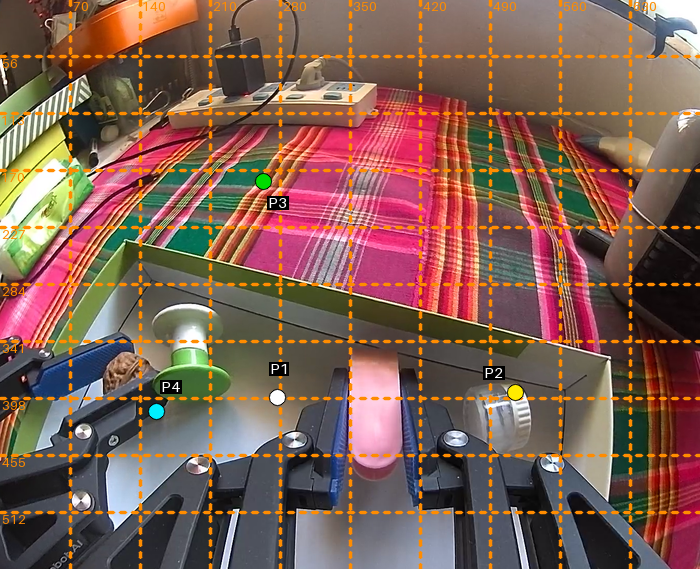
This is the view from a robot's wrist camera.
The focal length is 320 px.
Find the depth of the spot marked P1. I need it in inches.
5.0 in
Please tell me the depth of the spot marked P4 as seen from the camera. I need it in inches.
4.8 in
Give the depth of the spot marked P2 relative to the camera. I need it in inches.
3.8 in
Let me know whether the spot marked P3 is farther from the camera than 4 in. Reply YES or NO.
YES
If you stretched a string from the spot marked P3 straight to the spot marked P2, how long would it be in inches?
8.3 in
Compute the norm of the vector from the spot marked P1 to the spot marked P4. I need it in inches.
2.5 in
